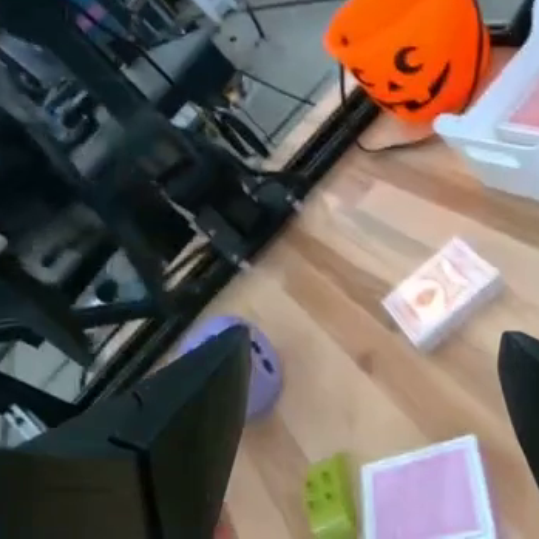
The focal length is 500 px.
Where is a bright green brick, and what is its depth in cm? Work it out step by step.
Position in the image: (331, 510)
Edge pixels: (306, 503), (351, 495)
Apparent size = sqrt((351 - 306)^2 + (503 - 495)^2) = 46 px
Real size ≈ 3.5 cm
Distance = focal length * real size / apparent size = 500 * 3.5 / 46 = 38.0 cm
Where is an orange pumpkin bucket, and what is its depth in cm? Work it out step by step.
Position in the image: (406, 36)
Edge pixels: (329, 53), (490, 53)
Apparent size = 490 - 329 = 161 px
Real size ≈ 18.4 cm
Distance = focal length * real size / apparent size = 500 * 18.4 / 161 = 57.1 cm
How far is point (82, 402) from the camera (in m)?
0.696
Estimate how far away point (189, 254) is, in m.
0.807
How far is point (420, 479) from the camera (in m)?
0.344
